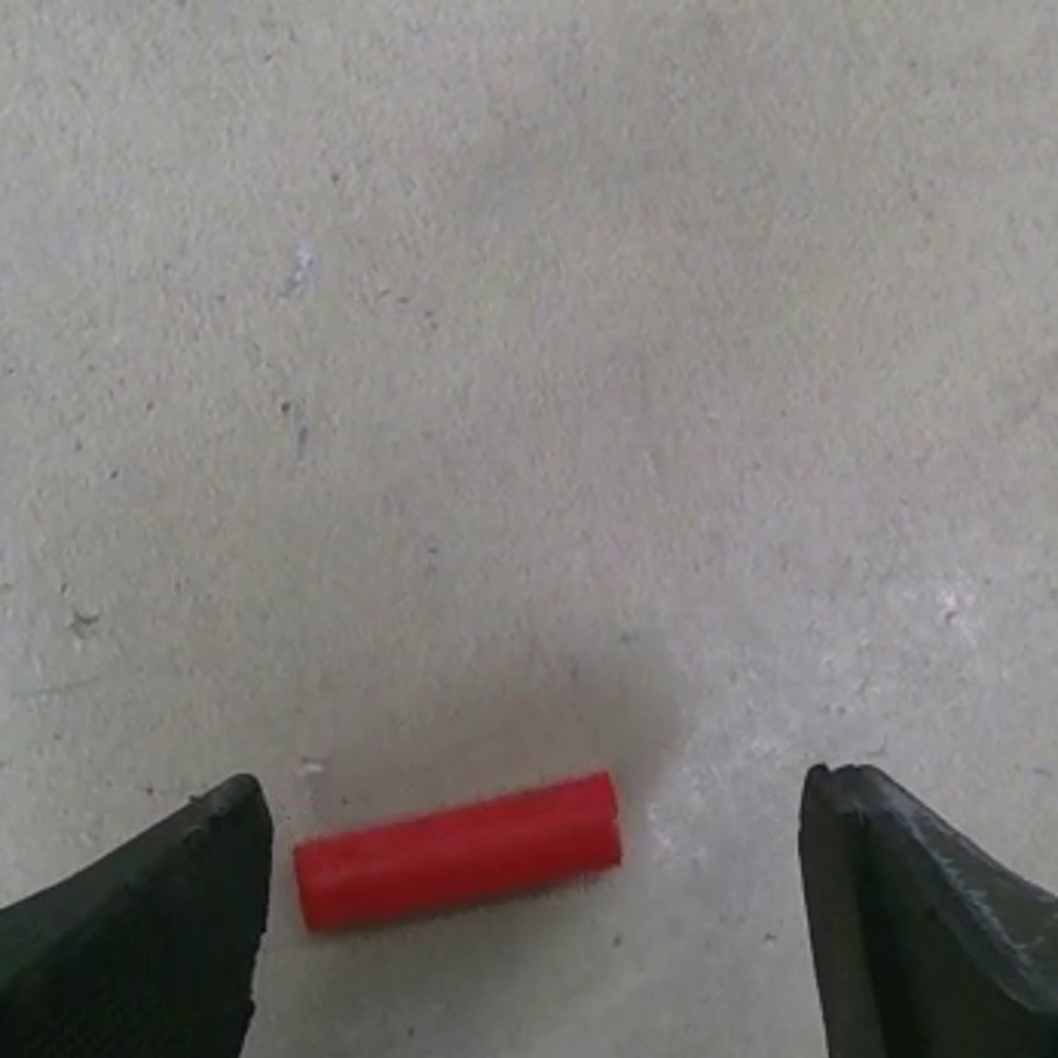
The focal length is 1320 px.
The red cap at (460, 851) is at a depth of 7 inches.
